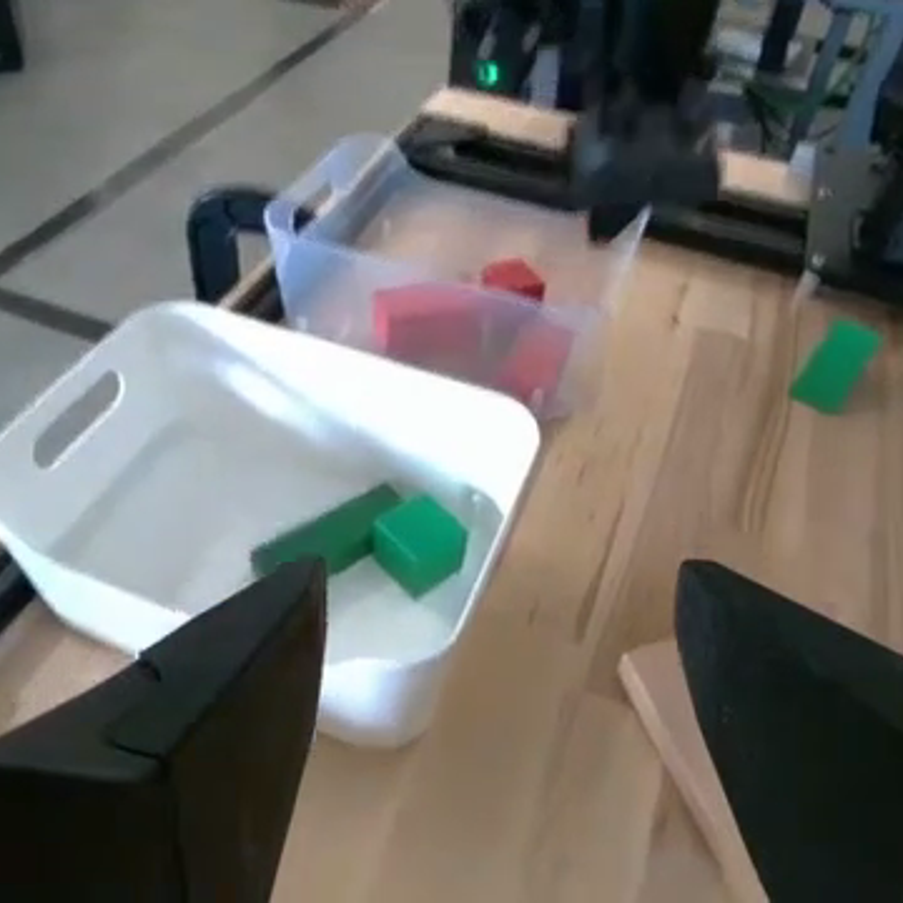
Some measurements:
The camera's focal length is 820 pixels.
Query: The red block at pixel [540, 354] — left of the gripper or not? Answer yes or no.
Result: No.
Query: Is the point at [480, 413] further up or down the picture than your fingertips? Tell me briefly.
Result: In the picture, the point at [480, 413] appears further up.
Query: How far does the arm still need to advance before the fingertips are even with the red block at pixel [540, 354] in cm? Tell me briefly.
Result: Roughly 32.0 cm ahead of the tips.
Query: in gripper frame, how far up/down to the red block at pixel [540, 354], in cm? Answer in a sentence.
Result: Move the gripper 3.8 cm down.
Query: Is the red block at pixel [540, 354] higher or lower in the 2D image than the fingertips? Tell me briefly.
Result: In the 2D image, the red block at pixel [540, 354] appears higher than the fingertips.
